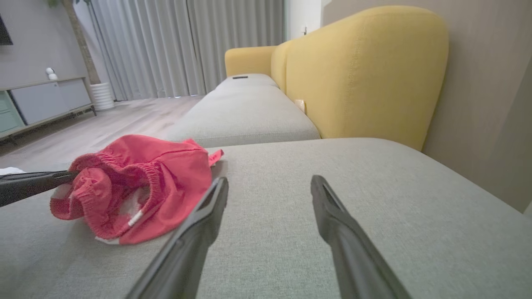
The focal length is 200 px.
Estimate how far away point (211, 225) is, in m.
0.083
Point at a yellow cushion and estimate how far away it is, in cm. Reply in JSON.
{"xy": [366, 64], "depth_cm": 54.1}
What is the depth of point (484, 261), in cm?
19.7
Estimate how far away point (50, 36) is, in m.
2.370
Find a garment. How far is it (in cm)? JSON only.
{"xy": [137, 188], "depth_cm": 27.1}
